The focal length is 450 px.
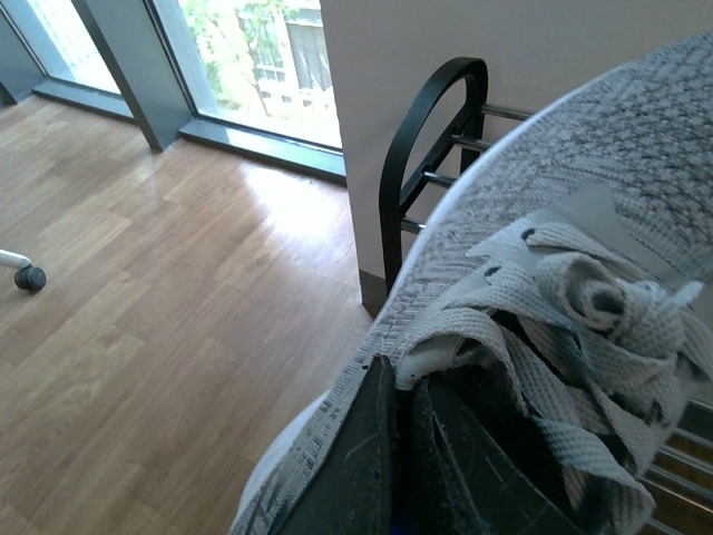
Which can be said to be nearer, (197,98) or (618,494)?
(618,494)

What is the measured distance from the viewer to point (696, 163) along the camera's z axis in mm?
113

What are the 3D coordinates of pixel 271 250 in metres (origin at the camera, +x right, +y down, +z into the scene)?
(-0.226, -0.060, 1.183)

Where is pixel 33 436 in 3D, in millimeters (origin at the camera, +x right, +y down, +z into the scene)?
(-665, 337, 907)

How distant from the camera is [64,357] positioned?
1031 millimetres

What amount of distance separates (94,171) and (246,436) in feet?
3.97

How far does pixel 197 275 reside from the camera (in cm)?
115.3

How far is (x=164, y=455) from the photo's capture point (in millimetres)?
846

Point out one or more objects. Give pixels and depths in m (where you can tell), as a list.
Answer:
- small caster wheel [30, 278]: 1.174 m
- tall window [257, 57]

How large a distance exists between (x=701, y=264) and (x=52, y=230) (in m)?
1.62

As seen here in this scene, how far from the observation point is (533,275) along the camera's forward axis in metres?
0.09

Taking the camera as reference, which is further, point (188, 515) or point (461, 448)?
point (188, 515)

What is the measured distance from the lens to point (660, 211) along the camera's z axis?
4.97 inches

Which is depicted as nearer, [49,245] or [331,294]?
[331,294]

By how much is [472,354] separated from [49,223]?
164.1 cm

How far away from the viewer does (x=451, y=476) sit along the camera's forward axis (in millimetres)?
64

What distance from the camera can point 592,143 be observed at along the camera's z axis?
0.13 metres

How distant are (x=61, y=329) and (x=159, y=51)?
0.88 metres
